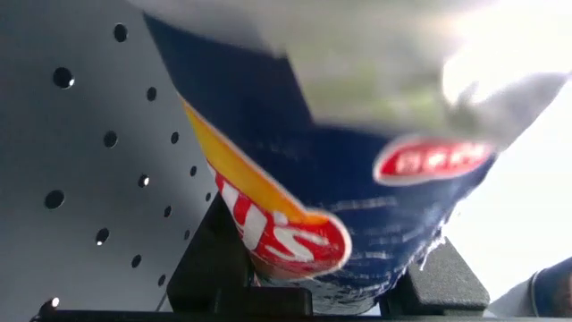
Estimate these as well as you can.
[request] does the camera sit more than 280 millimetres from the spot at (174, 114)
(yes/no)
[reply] no
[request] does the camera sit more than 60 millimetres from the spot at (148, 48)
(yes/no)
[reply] yes
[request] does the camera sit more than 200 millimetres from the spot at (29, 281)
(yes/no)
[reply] no
